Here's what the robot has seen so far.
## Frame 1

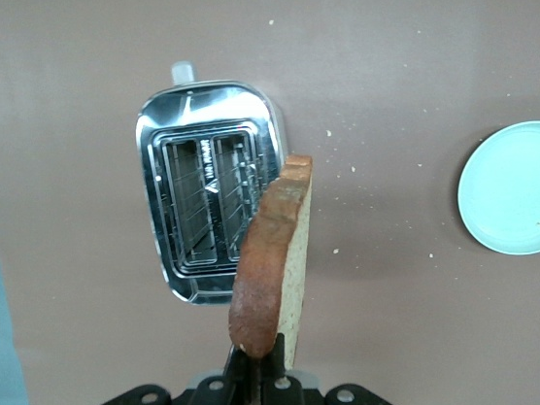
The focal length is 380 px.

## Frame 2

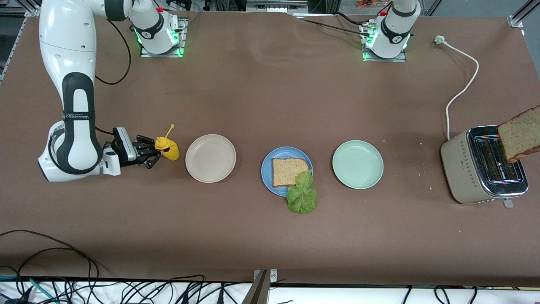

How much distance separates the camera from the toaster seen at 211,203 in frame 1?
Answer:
About 0.414 m.
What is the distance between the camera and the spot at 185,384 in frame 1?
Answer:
About 0.677 m.
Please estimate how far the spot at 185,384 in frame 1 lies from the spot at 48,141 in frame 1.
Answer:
About 0.474 m.
